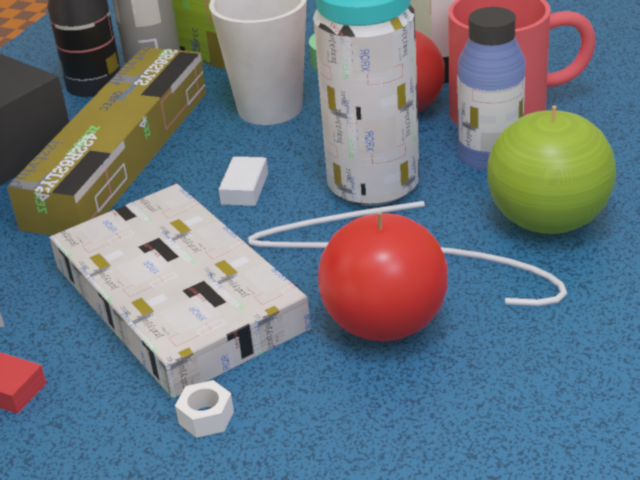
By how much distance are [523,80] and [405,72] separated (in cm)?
9.5

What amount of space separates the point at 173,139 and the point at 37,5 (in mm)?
2110

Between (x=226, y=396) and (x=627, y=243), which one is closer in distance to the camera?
(x=226, y=396)

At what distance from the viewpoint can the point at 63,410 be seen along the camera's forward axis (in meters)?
0.629

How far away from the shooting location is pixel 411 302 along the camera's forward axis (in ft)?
2.025

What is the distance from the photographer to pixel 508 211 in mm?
706

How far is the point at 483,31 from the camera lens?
0.736 meters

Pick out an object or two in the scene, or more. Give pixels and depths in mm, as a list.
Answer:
- cup [263,56]: 818 mm
- box [108,142]: 784 mm

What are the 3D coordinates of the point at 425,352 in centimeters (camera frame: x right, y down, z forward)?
(5.9, 6.2, 64.5)

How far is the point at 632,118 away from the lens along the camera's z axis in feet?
2.718

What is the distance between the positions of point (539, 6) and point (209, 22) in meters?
0.262

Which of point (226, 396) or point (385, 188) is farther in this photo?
point (385, 188)

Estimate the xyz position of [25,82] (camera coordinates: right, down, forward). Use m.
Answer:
(-0.208, -0.111, 0.820)

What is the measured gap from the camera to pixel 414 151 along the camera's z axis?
75.2cm

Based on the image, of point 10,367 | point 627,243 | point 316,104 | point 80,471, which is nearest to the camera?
point 80,471

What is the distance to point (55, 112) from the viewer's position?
2.738 feet

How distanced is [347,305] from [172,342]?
3.82 inches

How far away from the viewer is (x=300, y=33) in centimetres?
82.7
